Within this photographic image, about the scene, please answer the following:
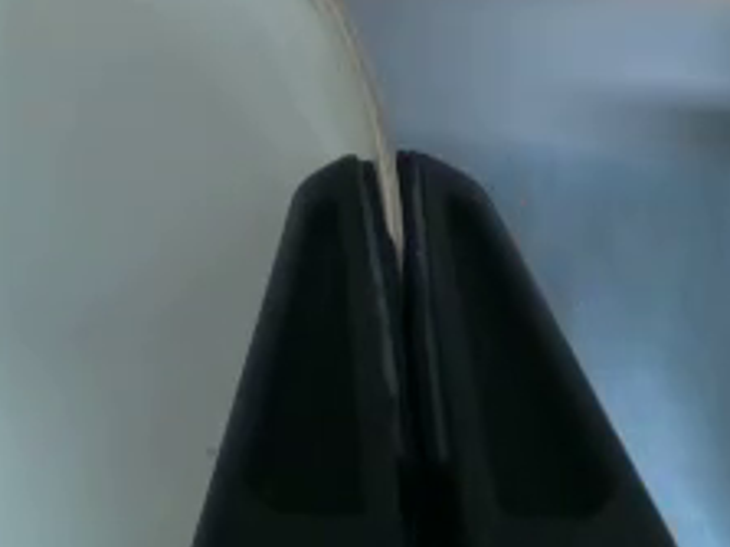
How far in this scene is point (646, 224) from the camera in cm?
91.8

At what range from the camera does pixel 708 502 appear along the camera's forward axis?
36.08 inches

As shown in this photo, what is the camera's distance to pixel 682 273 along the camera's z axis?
0.914 meters

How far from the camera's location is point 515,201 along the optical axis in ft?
3.056

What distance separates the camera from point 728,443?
0.912m
